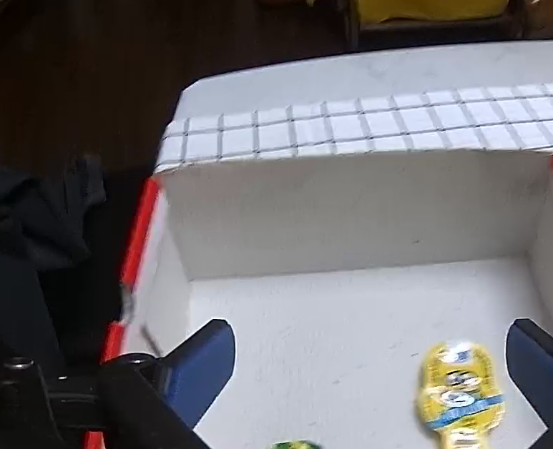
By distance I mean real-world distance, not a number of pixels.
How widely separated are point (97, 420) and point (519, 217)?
1.149 feet

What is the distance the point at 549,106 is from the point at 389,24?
160.7 cm

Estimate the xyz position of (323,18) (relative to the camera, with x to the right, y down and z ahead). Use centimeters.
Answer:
(19.8, -95.6, 236.4)

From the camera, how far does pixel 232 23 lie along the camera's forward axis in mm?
2438

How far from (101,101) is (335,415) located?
199.3 cm

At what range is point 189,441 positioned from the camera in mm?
74

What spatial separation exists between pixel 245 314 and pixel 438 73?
0.398m

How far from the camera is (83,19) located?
2.768m

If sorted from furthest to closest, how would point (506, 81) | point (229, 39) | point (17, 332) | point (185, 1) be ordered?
point (185, 1) > point (229, 39) > point (17, 332) > point (506, 81)

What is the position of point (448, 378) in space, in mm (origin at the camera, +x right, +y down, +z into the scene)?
(108, 101, 324)

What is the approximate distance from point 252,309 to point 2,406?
318 millimetres

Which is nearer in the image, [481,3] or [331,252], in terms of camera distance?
[331,252]

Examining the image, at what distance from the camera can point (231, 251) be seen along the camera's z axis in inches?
15.85

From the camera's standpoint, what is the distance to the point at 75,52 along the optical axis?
246.3 centimetres

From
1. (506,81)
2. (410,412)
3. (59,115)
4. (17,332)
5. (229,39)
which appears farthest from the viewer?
(229,39)

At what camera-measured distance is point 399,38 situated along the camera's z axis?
2.053 metres

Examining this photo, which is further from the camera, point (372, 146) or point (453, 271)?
point (372, 146)

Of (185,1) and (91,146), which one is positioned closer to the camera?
(91,146)

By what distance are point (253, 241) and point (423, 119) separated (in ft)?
0.851

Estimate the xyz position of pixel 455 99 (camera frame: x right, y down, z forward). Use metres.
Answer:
(0.199, -0.142, 0.571)

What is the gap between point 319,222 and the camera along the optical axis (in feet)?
1.255

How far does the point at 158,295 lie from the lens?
0.338 metres

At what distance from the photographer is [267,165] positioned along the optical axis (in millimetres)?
353
